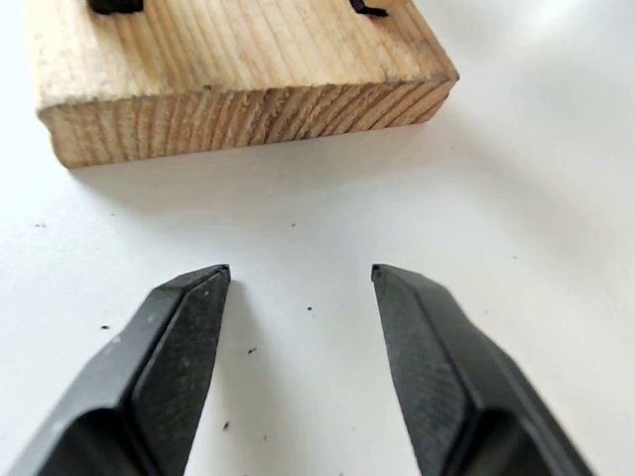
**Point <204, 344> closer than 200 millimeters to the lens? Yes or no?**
Yes.

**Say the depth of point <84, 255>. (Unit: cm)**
I'd estimate 9.6 centimeters.

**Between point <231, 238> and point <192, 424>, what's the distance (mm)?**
~59 millimeters

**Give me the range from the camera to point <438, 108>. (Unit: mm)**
It's about 148 millimeters away.

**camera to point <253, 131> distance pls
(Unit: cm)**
Point <253, 131> sits about 11.9 centimeters away.

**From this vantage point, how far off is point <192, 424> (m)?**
Its depth is about 0.072 meters.

